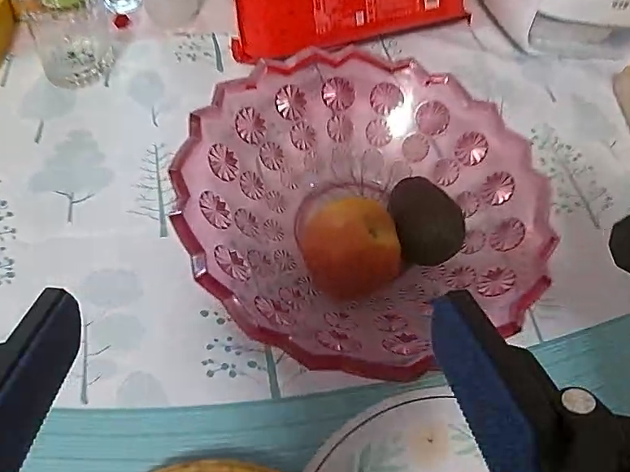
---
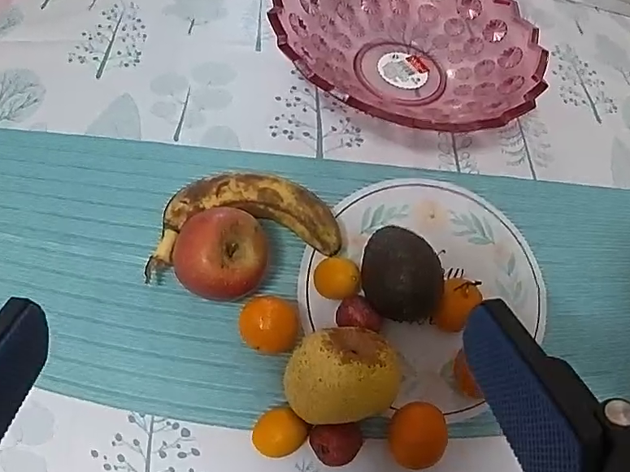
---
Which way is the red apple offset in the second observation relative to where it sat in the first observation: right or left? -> Left
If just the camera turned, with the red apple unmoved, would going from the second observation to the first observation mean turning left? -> Yes
